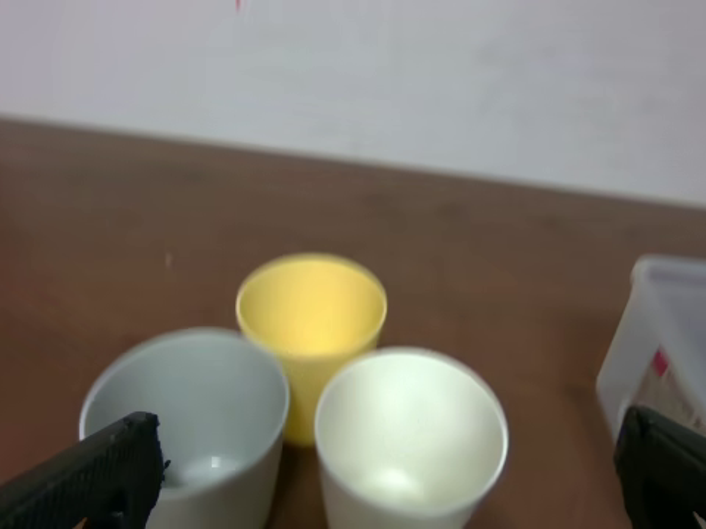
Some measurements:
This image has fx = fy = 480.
Which way, right or left in the camera view, would the white cup at (197, 376) need to slide to close the horizontal gap with the yellow cup at (312, 299)?
Right.

If you edit the photo so the white cup at (197, 376) and the yellow cup at (312, 299) trade places, would the yellow cup at (312, 299) then be on the left or right of the white cup at (197, 376)?
Left.

